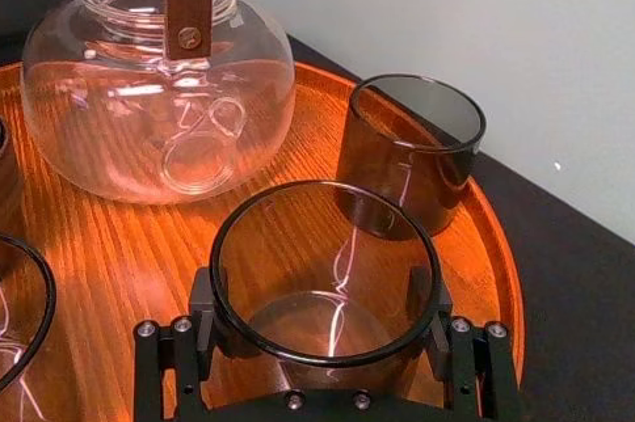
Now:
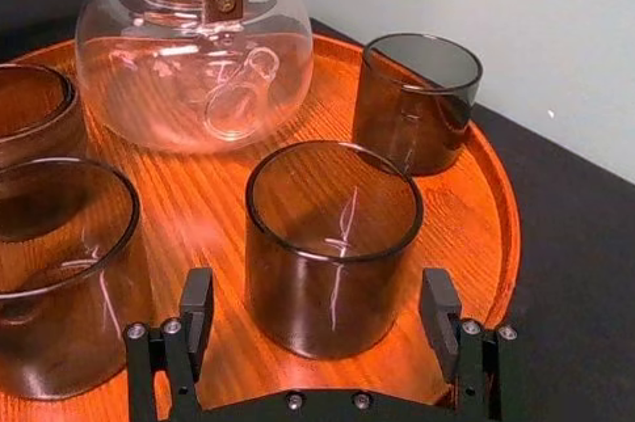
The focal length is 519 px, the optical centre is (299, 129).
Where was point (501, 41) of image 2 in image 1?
[506, 82]
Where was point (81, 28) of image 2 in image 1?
[28, 55]
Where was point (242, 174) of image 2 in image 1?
[206, 232]
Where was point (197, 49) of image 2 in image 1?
[155, 89]
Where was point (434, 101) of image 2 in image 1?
[432, 156]
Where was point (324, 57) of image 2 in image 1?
[310, 88]
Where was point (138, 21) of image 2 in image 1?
[89, 53]
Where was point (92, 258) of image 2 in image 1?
[14, 343]
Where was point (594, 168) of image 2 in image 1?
[605, 233]
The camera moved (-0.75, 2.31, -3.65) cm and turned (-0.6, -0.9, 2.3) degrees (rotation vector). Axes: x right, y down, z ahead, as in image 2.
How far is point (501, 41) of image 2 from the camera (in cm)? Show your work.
In image 1: (506, 82)
Lens distortion: small
With the camera's turn undone = (506, 82) rotated by (0.6, 0.9, -2.3) degrees = (514, 68)
Parallax in y = 68 - 41 = 27 px
Pixels from centre = 68 - 129 = -61 px
Depth = (focal length * move down - pixels from centre * move ahead) / parallax = (519 * 2.31 - (-61) * (-3.65)) / 27 = (1198.89 - 222.65) / 27 = 976.24 / 27 = 36.2 cm
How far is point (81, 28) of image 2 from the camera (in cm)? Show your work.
In image 1: (28, 55)
Lens distortion: small
With the camera's turn undone = (28, 55) rotated by (0.6, 0.9, -2.3) degrees = (35, 61)
Parallax in x = 35 - 81 = -46 px
Pixels from centre = 35 - 299 = -264 px
Depth = (focal length * move right - pixels from centre * move ahead) / parallax = (519 * (-0.75) - (-264) * (-3.65)) / (-46) = (-389.25 - 963.6) / (-46) = -1352.85 / (-46) = 29.4 cm
